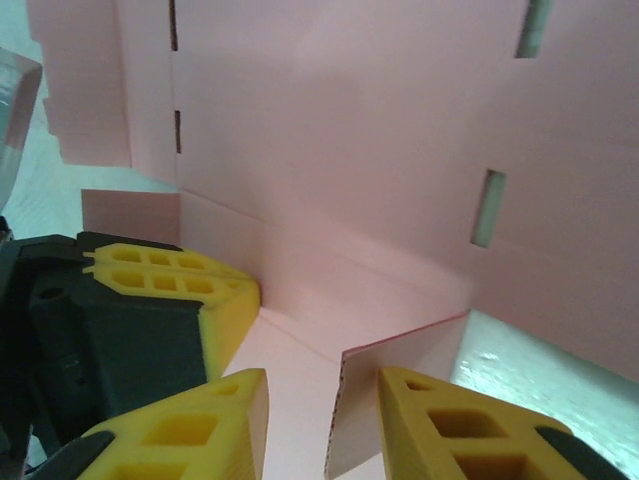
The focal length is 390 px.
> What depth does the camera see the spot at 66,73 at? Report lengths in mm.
Roughly 194 mm.
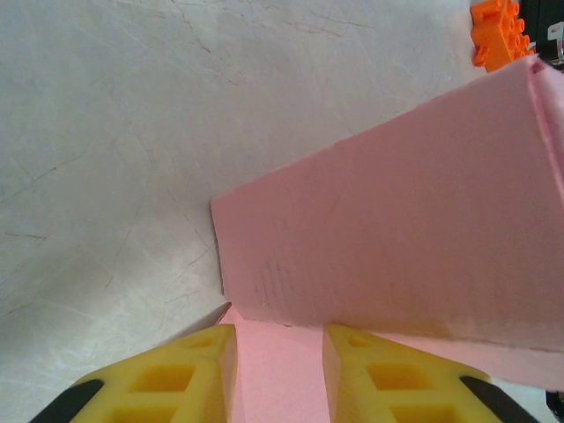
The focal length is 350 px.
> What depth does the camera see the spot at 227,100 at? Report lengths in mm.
Roughly 130 mm.
